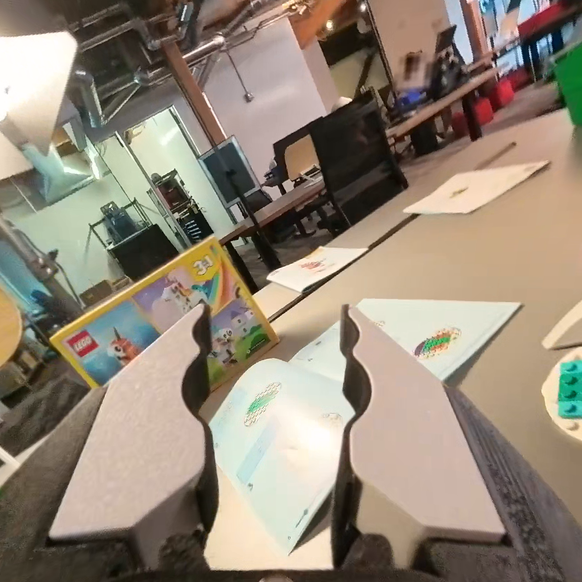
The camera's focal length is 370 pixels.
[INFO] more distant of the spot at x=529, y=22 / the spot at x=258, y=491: The spot at x=529, y=22
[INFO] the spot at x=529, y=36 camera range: 4.185 meters
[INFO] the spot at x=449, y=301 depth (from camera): 0.340 meters
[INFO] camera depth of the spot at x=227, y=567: 0.193 meters
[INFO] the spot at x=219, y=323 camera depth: 0.409 meters
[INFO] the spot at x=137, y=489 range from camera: 0.062 meters
